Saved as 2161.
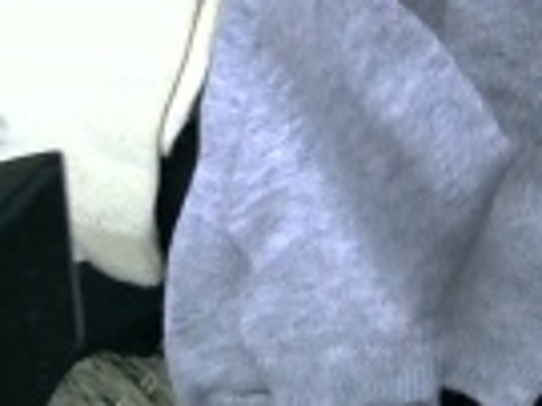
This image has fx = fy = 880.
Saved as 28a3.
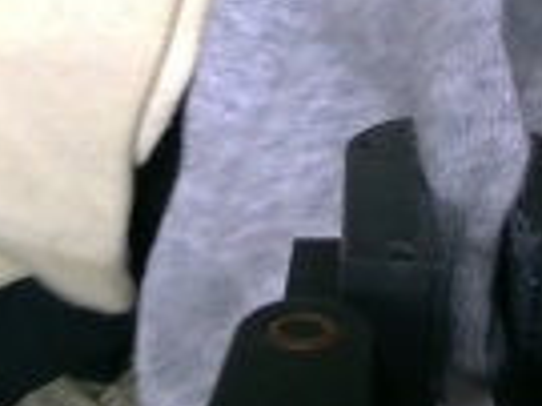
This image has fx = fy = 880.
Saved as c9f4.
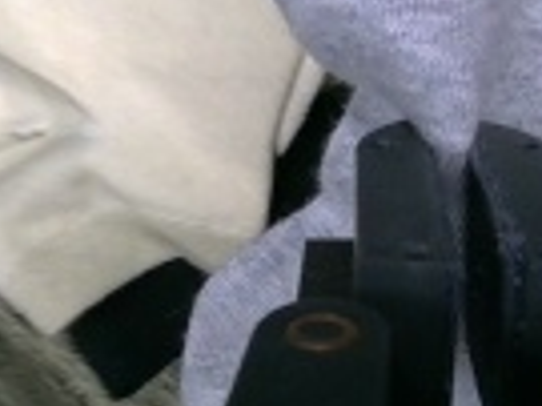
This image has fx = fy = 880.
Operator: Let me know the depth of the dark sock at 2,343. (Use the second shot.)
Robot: about 7 inches
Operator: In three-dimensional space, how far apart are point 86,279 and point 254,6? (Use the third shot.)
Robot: about 3 inches
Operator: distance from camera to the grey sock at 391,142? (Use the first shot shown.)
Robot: about 7 inches
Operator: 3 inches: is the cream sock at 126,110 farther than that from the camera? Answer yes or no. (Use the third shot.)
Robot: yes
